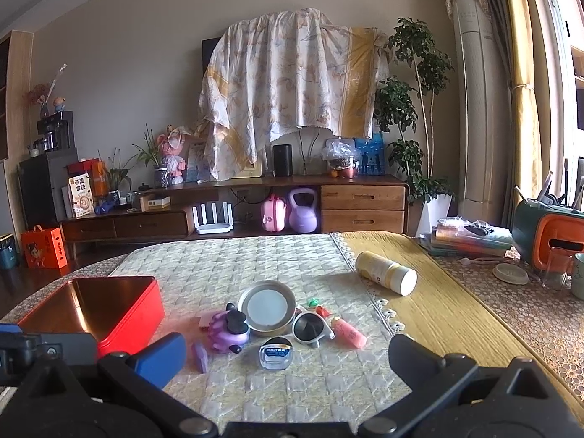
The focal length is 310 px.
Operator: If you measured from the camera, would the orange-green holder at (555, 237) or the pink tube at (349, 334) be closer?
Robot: the pink tube
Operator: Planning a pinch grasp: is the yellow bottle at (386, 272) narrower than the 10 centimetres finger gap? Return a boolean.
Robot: true
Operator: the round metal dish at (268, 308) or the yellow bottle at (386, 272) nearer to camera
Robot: the round metal dish
